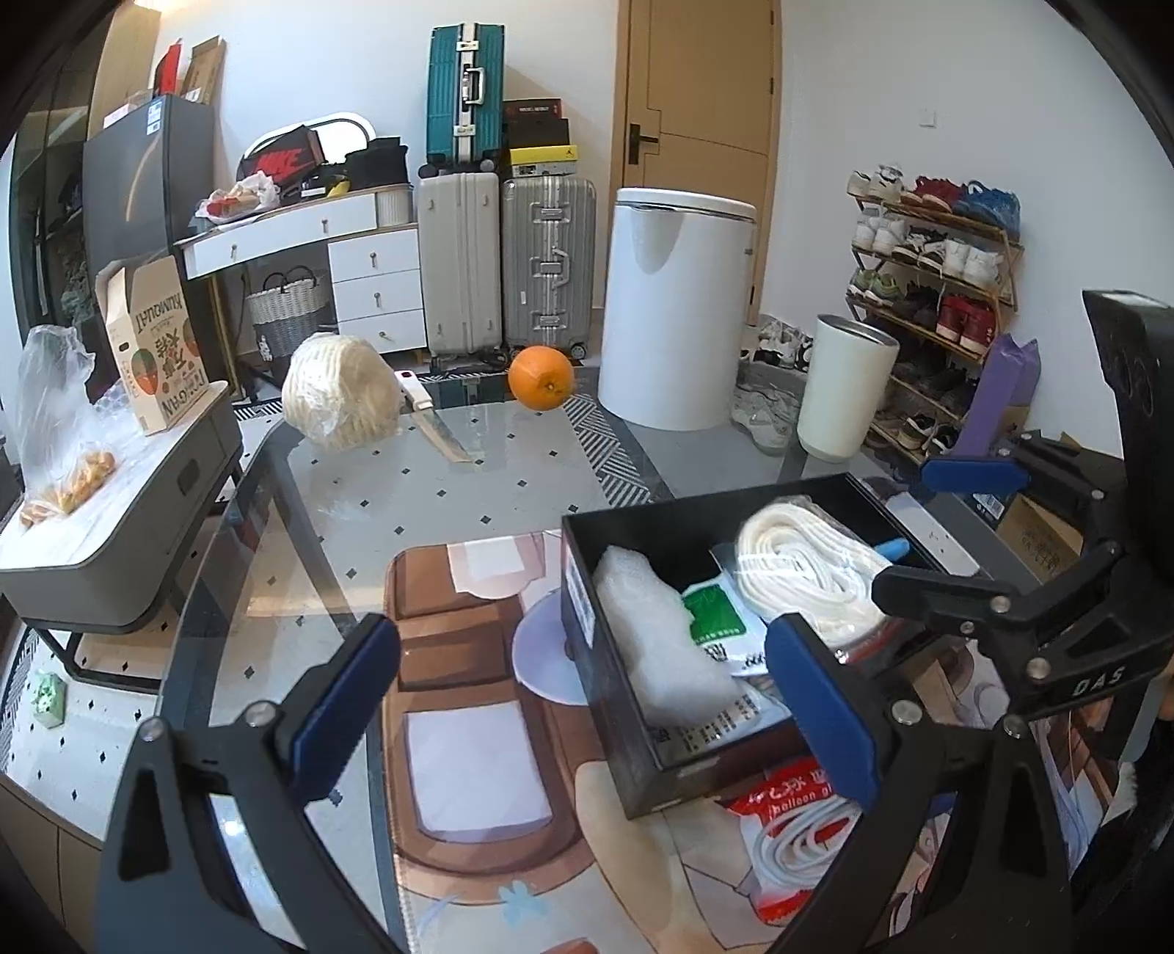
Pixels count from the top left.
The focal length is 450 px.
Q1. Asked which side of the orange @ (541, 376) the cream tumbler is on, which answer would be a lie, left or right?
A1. left

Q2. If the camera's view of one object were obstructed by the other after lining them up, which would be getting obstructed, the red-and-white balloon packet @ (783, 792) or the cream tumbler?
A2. the cream tumbler

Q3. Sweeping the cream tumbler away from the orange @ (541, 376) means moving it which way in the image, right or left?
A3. right

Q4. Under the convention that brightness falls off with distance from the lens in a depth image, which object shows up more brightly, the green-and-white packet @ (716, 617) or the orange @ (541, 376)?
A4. the green-and-white packet

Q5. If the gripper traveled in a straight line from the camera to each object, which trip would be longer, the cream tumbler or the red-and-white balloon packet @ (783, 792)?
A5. the cream tumbler

